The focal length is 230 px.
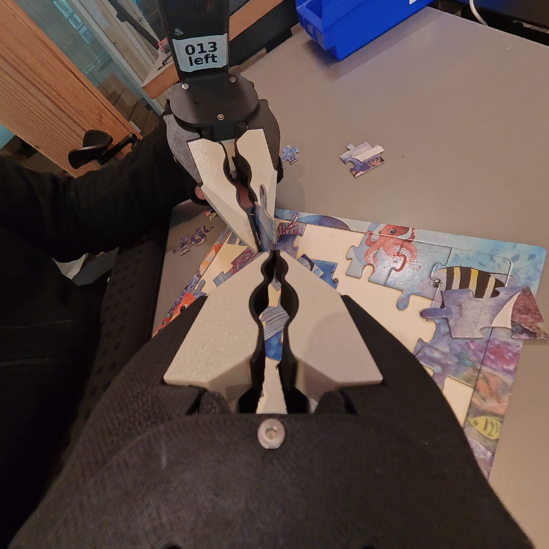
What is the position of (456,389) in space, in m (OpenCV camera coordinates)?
(0.112, 0.071, 0.142)

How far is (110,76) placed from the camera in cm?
337.3

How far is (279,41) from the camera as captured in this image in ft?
1.97

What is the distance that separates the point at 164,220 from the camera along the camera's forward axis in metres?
0.39

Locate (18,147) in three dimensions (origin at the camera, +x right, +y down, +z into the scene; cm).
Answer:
(-222.0, -110.3, 199.9)

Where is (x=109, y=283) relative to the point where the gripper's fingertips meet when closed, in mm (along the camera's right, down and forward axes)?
(-250, 29, 197)

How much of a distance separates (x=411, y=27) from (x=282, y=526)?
56.1 cm

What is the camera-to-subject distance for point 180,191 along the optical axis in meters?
0.33

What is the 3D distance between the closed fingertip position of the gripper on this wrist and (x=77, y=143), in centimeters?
76.3

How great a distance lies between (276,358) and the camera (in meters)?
0.20

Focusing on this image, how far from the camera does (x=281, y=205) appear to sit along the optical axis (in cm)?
29.3

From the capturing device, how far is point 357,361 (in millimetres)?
69

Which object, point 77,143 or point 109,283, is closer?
point 109,283

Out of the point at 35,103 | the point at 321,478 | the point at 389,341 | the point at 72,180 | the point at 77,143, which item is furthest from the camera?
the point at 77,143

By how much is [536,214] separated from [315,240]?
165 mm

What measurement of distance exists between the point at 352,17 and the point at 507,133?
318 mm

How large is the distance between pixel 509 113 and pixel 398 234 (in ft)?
0.51

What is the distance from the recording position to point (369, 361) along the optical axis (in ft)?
0.23

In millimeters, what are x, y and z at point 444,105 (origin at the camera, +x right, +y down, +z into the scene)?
(186, -185, 252)

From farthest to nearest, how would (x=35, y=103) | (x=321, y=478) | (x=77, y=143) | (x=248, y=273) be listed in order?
(x=77, y=143) → (x=35, y=103) → (x=248, y=273) → (x=321, y=478)

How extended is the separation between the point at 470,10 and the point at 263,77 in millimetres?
368

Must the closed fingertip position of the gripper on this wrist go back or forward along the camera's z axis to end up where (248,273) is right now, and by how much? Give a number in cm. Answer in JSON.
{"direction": "back", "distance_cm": 4.4}

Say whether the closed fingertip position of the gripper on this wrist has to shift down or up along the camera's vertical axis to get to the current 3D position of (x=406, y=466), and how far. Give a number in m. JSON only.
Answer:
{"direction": "down", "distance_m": 0.052}

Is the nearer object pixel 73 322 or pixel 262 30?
pixel 73 322

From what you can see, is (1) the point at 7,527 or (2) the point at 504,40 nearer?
(1) the point at 7,527

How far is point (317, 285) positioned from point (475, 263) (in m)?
0.15

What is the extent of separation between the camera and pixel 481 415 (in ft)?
0.43
